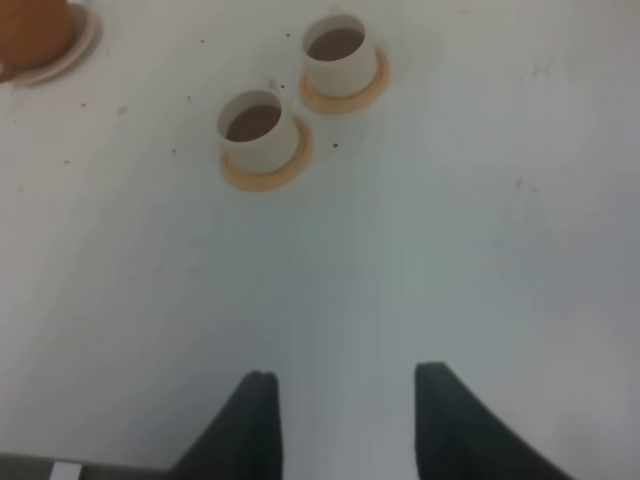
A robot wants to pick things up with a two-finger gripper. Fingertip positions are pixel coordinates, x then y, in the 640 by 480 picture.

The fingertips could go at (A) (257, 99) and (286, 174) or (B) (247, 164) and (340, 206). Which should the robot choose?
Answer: A

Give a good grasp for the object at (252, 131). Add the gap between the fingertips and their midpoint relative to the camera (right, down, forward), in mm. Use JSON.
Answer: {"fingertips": [[211, 164], [307, 108]], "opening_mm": 84, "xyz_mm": [-44, -81, 457]}

